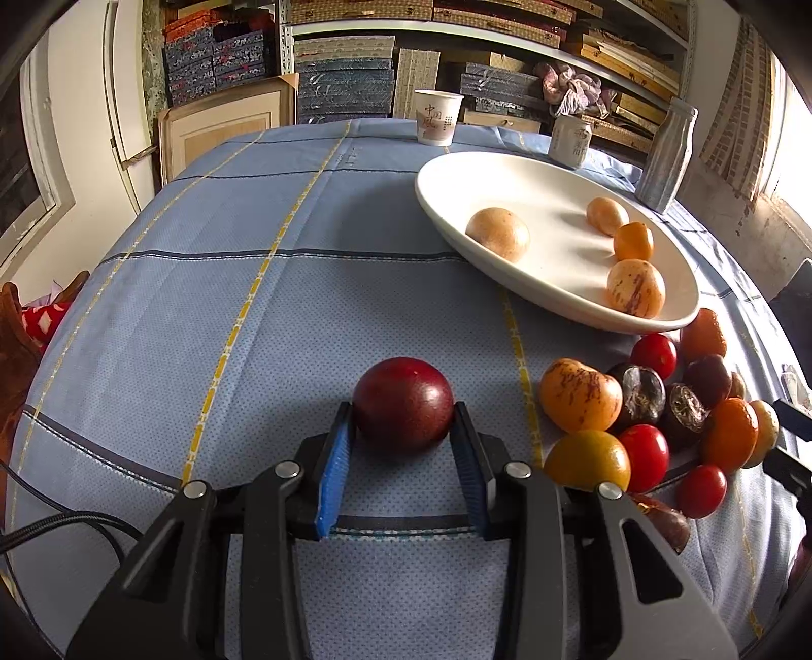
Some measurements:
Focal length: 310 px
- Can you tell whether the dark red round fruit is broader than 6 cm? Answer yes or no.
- No.
